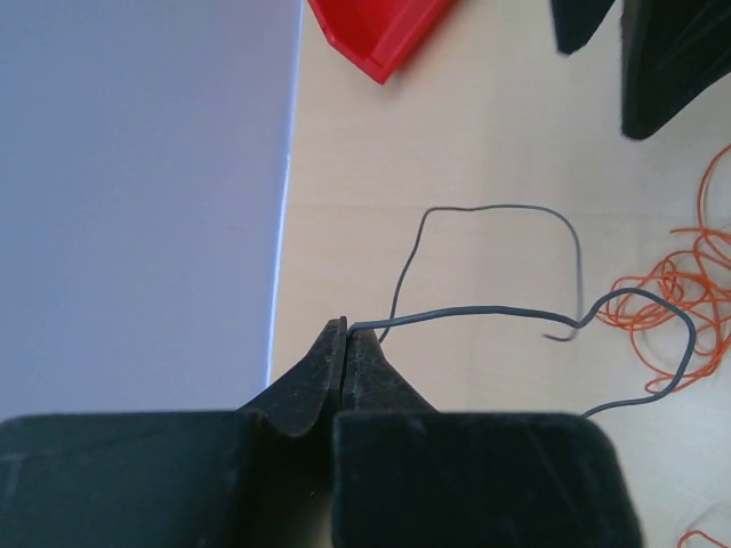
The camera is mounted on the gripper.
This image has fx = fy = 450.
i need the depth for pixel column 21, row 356 448 mm or so.
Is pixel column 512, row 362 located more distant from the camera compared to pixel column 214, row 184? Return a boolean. false
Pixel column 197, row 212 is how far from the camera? About 557 mm from the camera.
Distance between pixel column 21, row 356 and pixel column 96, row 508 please It comes to 539 mm.
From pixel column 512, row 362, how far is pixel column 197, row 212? They're about 411 mm apart.
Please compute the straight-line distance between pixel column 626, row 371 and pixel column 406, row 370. That's roughly 209 mm.
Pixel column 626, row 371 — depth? Looks like 315 mm.
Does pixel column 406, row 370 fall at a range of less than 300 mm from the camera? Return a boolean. false
